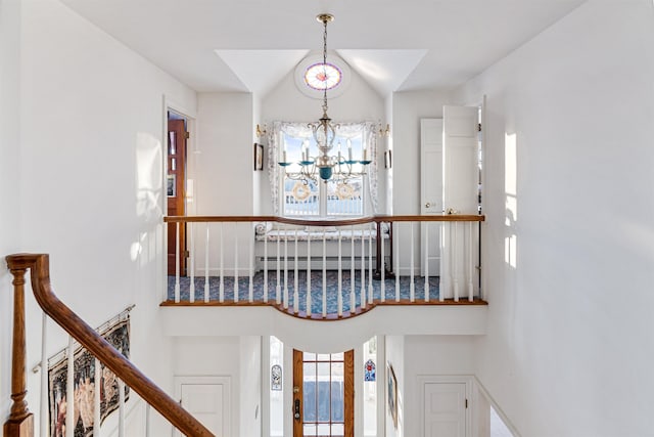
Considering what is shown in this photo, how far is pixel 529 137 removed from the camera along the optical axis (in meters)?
2.96

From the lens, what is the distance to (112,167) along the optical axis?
9.53 feet

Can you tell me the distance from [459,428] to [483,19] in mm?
4093

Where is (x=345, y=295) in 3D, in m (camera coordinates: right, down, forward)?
(0.20, 0.82, 4.18)

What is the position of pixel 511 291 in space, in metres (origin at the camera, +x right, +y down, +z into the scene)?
(1.57, 0.62, 3.31)

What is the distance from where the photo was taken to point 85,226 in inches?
101

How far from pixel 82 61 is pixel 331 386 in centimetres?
493

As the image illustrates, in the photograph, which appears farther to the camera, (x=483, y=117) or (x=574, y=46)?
(x=483, y=117)

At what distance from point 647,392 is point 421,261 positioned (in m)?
3.25

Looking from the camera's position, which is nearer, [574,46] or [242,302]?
[574,46]

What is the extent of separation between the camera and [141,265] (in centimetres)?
341

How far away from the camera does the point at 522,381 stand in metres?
3.14

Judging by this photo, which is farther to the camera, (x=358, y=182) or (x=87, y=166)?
(x=358, y=182)

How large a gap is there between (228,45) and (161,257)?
81.9 inches

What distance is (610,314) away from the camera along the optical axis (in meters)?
2.14

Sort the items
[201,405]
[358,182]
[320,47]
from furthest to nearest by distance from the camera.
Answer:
1. [358,182]
2. [201,405]
3. [320,47]

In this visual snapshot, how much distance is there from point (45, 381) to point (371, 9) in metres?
2.64

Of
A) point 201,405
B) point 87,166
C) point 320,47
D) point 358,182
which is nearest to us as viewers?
point 87,166

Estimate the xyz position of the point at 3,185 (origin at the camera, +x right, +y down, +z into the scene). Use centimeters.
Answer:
(-145, -15, 174)

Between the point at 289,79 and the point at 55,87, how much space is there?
3734 mm

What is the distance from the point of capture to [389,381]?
518 cm

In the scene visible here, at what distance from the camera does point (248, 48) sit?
126 inches

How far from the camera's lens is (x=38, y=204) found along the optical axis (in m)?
2.11
